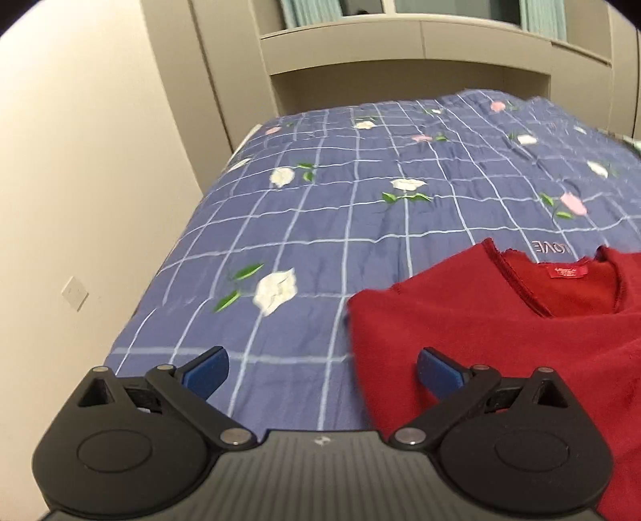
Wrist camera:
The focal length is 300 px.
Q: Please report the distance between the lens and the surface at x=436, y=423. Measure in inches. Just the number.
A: 2.5
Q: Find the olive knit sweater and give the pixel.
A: not in this picture
